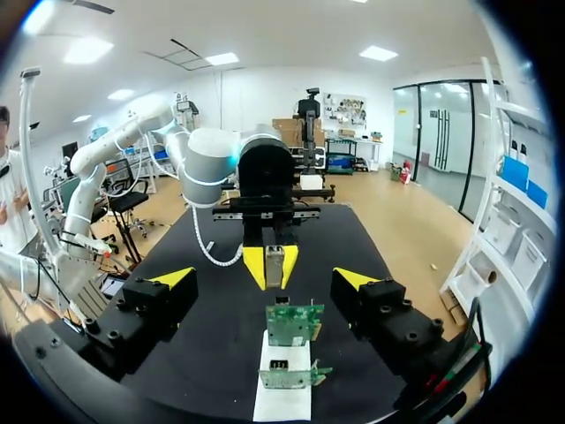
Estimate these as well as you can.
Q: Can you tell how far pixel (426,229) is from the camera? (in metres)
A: ~1.692 meters
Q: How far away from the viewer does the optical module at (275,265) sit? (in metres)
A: ~0.151 meters
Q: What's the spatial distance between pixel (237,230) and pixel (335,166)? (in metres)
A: ~3.505 meters
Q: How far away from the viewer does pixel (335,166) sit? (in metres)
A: ~3.652 meters
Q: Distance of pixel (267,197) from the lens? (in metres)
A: ~0.238 meters
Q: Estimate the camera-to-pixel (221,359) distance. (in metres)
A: ~0.223 meters
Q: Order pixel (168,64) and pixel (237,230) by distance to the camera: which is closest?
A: pixel (237,230)
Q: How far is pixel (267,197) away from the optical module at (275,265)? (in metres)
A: ~0.106 meters
